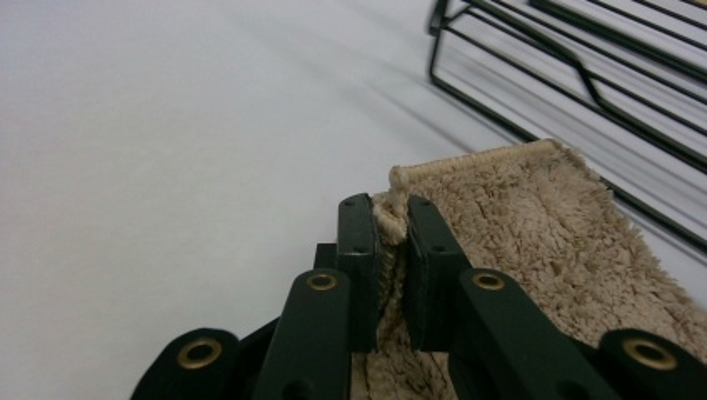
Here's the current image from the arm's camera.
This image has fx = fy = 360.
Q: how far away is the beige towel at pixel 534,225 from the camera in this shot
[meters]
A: approximately 0.117 meters
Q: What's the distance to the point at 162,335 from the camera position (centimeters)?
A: approximately 12.6 centimeters
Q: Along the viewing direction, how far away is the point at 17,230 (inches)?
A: approximately 5.7 inches
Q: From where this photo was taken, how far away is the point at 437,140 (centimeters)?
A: approximately 17.5 centimeters
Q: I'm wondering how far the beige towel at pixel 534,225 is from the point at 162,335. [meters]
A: approximately 0.132 meters
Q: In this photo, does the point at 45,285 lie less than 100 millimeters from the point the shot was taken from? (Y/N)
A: N
